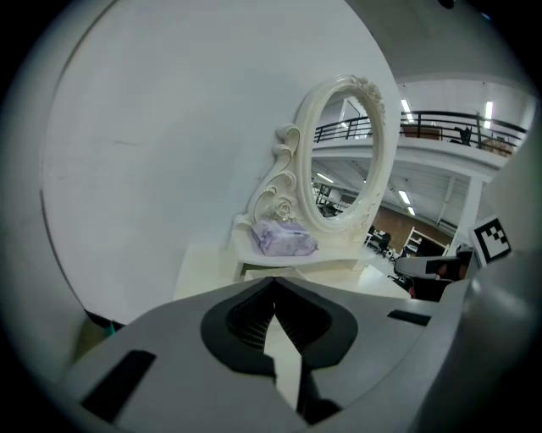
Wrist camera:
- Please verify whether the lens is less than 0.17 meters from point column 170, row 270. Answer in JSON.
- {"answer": false}
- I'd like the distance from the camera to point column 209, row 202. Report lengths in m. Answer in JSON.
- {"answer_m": 0.325}
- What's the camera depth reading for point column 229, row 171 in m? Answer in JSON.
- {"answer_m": 0.317}
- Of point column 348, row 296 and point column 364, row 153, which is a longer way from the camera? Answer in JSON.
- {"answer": "point column 364, row 153"}
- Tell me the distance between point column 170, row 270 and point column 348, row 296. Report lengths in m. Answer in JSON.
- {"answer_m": 0.487}
